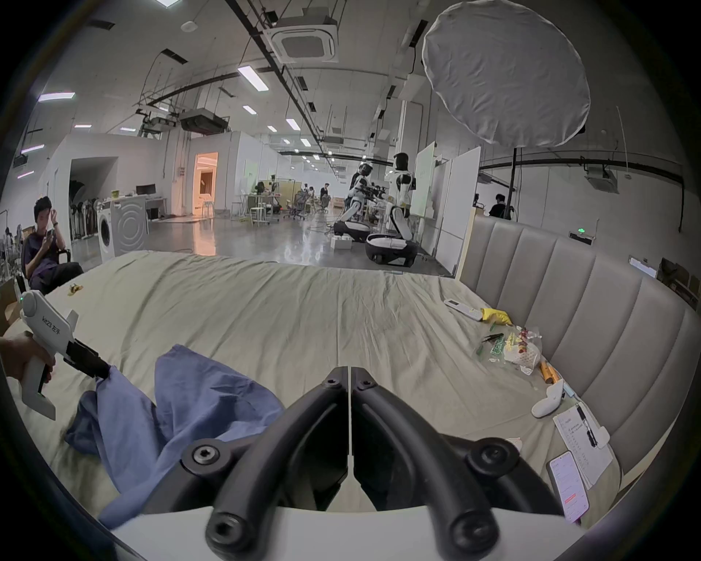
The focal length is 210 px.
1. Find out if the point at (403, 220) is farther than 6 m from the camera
no
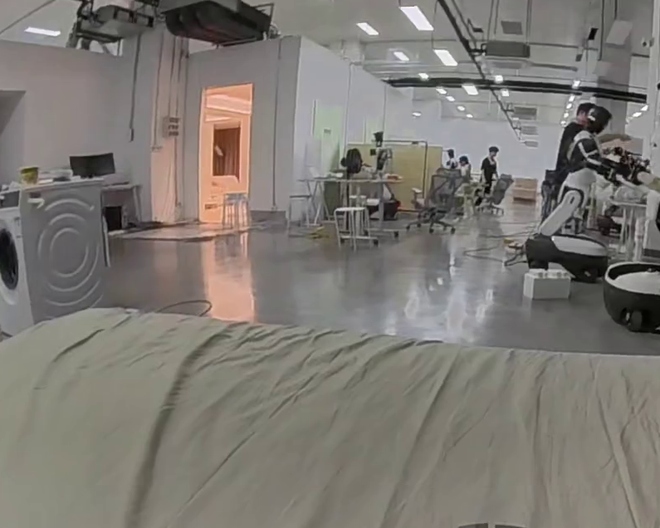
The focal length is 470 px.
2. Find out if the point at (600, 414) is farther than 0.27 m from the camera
yes
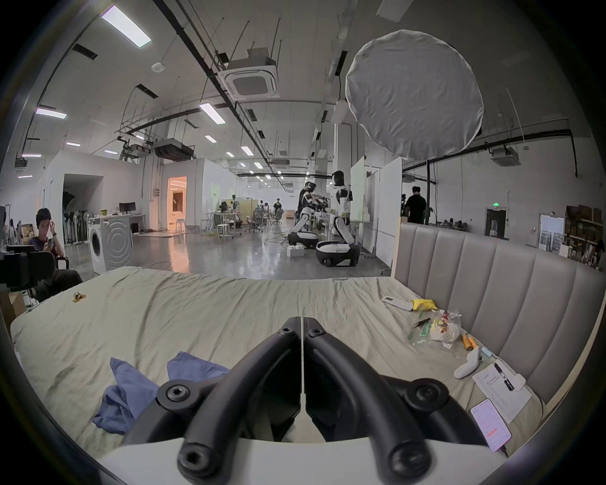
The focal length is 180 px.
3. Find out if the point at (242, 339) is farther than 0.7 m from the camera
no
